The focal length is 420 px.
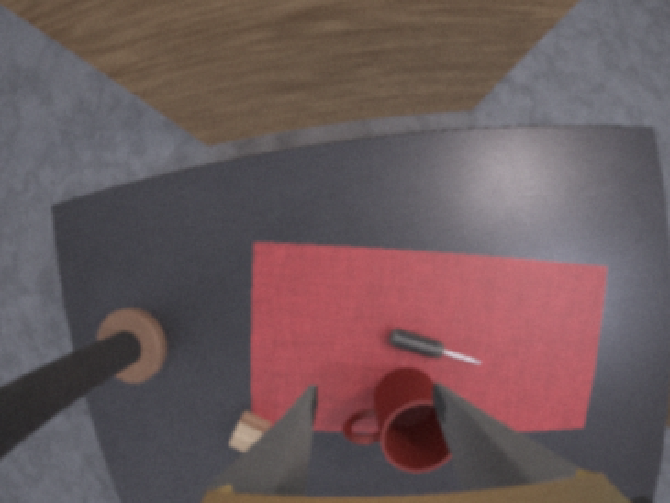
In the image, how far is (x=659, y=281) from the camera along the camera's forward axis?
45.3 cm

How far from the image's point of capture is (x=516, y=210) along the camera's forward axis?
1.501ft

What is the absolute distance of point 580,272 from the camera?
45.6 cm

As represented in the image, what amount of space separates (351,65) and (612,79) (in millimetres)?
1089

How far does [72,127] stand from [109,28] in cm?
99.7

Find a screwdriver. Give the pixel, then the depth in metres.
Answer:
[421,346], 0.441 metres

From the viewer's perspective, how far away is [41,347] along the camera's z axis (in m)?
1.302

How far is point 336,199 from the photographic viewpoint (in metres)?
0.463

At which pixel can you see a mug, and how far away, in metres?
(410, 426), 0.455 metres

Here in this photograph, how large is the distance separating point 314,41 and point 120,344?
60.0cm

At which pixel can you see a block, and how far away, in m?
(248, 430), 0.434 m

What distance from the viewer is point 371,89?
99.6 centimetres

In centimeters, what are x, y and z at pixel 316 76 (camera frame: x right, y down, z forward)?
(-4.3, -38.7, 87.5)

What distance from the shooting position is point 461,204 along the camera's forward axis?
0.459m

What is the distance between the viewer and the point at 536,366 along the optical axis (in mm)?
458

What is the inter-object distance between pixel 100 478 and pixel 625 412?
1.717 meters

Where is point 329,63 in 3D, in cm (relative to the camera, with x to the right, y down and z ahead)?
(-1.5, -39.1, 81.5)
